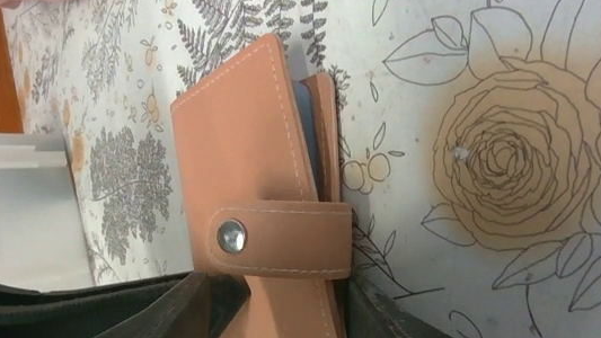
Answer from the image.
Q: Say whether the card holder at [270, 232] is less than 4 centimetres from the pincer tips.
A: yes
